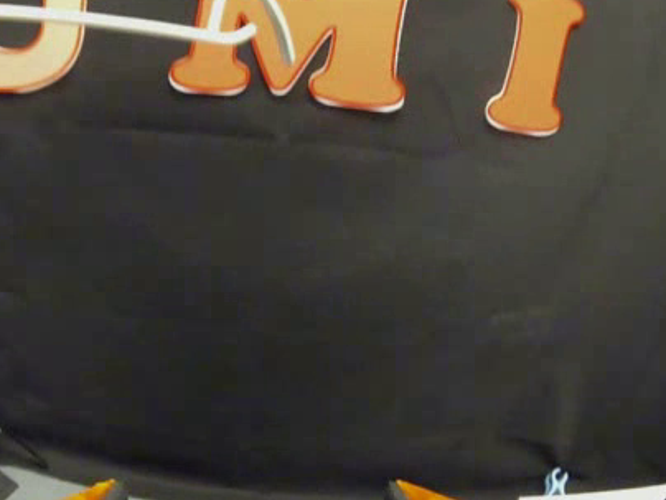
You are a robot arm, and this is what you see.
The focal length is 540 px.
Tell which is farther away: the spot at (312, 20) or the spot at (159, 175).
spot at (159, 175)
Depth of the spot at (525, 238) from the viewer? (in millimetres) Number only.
852
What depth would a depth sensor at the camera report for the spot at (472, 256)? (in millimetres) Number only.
863
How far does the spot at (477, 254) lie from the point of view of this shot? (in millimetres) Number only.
862
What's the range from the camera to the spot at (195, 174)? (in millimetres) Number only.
802
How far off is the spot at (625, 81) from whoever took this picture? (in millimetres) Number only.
737
